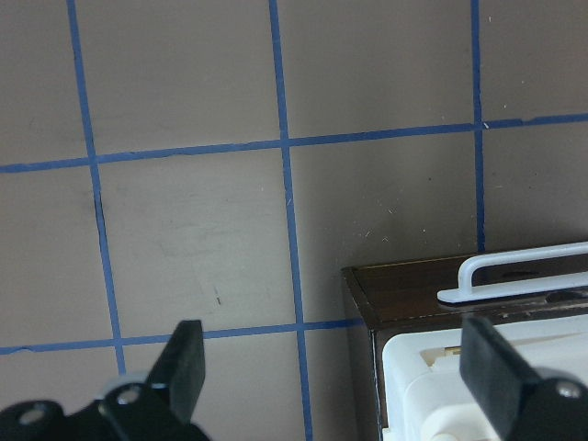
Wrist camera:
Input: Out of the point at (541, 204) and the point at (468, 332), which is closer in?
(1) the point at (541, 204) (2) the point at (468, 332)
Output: 2
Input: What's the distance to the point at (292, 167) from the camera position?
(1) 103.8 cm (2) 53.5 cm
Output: 2
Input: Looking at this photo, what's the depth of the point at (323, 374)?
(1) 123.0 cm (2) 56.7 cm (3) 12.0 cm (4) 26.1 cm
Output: 2
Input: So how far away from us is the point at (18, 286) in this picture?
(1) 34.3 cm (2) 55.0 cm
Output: 2
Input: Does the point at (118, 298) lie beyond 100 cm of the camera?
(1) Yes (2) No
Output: 2
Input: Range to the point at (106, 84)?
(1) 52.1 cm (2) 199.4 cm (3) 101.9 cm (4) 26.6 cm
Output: 1
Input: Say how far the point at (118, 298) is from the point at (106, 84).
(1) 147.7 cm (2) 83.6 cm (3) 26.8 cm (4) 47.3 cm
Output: 3
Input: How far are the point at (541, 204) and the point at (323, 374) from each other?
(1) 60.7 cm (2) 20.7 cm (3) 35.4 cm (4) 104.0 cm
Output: 3
